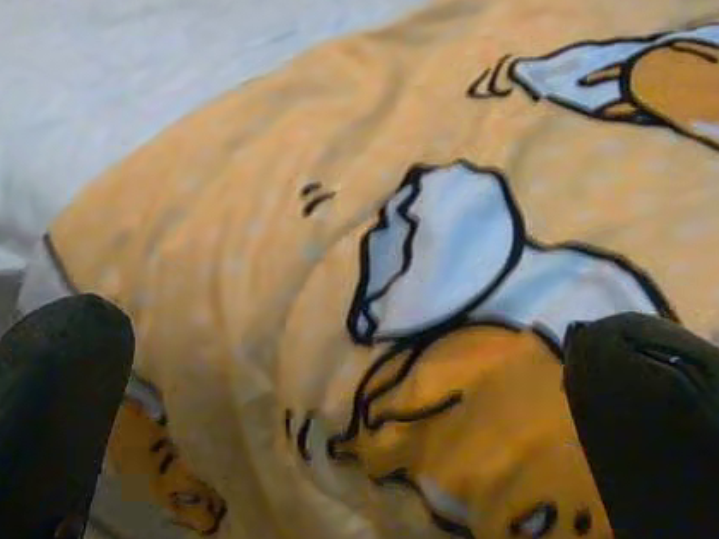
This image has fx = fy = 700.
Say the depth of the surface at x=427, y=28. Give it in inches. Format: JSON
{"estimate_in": 20.8}
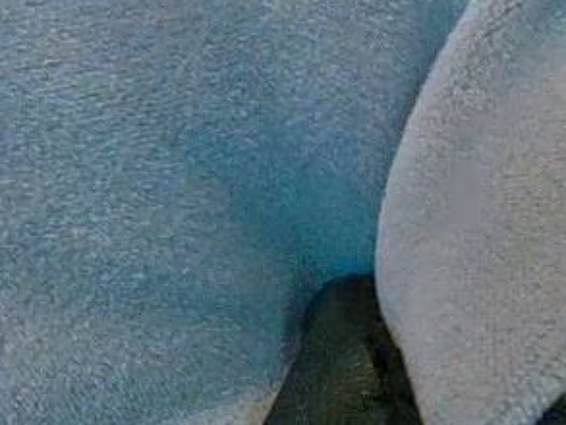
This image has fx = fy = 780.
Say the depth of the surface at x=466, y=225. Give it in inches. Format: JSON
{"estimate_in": 2.9}
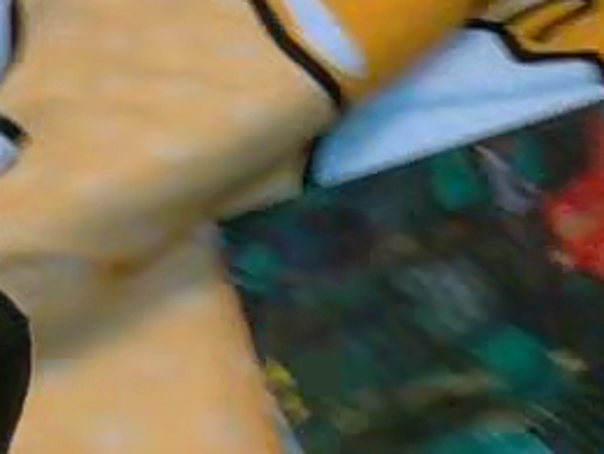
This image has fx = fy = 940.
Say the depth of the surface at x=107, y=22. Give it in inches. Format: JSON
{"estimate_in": 13.1}
